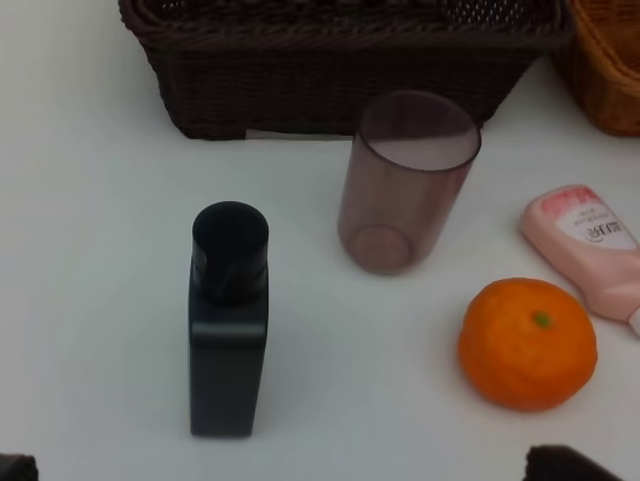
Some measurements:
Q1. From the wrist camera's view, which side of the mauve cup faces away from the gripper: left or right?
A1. right

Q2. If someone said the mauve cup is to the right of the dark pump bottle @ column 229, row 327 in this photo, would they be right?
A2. yes

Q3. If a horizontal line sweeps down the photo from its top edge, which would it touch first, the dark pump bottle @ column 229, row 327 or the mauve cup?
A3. the mauve cup

